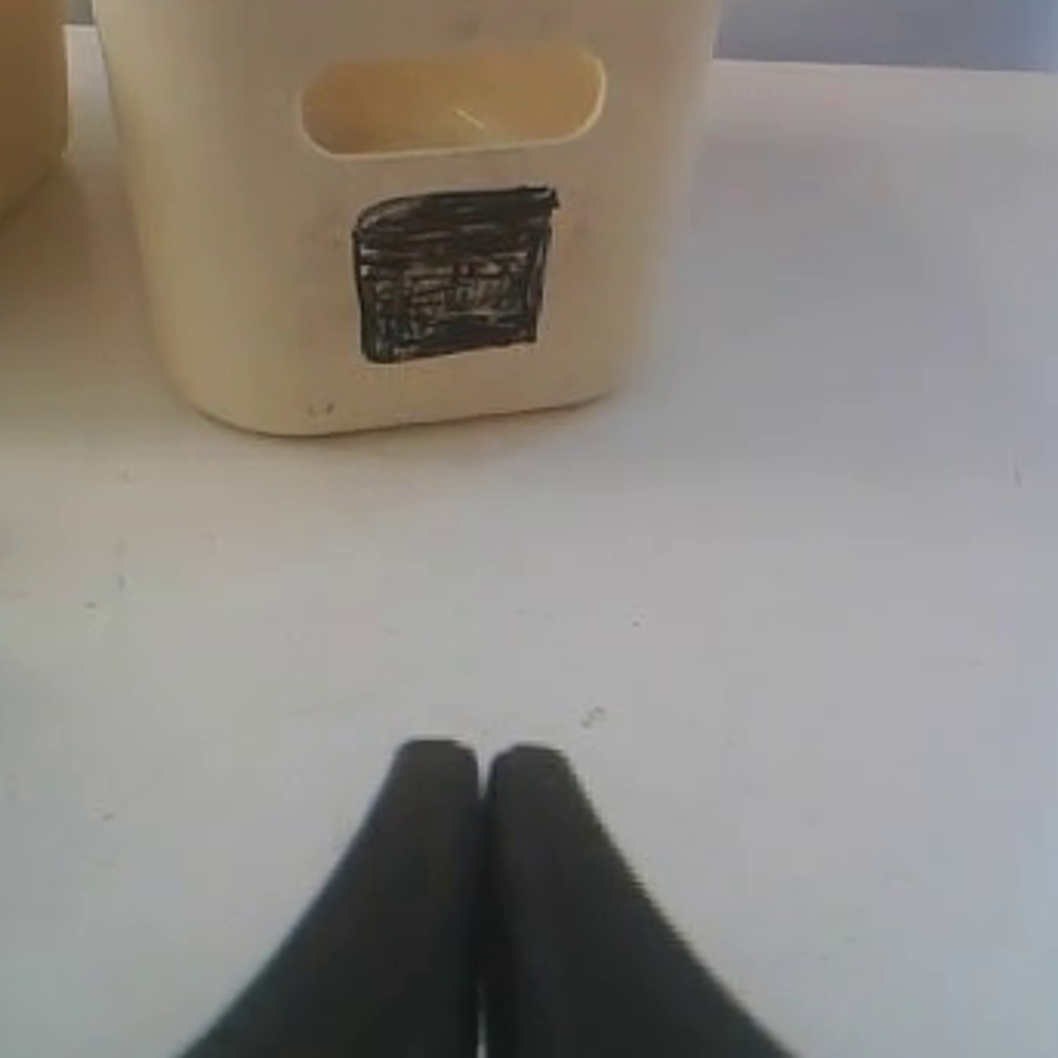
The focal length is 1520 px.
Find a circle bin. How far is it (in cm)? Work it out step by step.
Position in the image: (405, 1)
Edge pixels: (115, 98), (698, 98)
Span in the image = 698 - 115 = 583 px
True span ≈ 14.6 cm
Distance = focal length · true span / span in the image = 1520 · 14.6 / 583 = 38.1 cm
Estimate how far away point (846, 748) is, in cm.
33.0
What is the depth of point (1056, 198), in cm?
54.7
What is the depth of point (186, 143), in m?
0.373
